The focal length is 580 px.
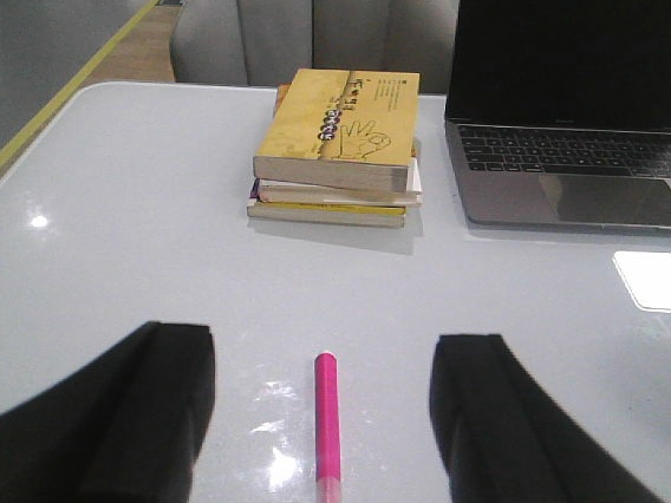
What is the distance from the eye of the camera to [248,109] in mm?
743

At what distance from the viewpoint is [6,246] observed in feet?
1.70

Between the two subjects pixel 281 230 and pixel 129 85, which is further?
pixel 129 85

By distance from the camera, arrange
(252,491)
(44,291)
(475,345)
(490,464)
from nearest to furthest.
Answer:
(490,464)
(475,345)
(252,491)
(44,291)

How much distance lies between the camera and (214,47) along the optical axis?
37.21 inches

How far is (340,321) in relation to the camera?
462 mm

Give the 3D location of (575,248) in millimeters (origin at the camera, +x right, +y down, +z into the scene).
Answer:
(224, -3, 543)

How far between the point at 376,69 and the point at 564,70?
42.5 centimetres

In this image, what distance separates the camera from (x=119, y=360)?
9.2 cm

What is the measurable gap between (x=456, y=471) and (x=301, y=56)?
1.03m

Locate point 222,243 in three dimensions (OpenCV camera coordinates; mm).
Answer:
(-104, -7, 533)

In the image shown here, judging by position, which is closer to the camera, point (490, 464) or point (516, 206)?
point (490, 464)

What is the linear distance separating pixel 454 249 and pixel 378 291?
0.307 ft

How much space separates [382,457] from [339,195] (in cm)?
25.6

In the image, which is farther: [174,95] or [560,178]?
[174,95]

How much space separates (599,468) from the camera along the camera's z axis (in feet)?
0.25

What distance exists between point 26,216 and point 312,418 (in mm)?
352

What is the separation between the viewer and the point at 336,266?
51.4 cm

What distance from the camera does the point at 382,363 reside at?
1.420 feet

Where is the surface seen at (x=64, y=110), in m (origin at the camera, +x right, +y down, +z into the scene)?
(-0.339, -0.177, 0.724)

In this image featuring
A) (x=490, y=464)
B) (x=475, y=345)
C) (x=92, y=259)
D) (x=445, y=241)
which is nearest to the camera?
(x=490, y=464)

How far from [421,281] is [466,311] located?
0.05 m

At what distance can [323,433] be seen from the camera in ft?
1.21
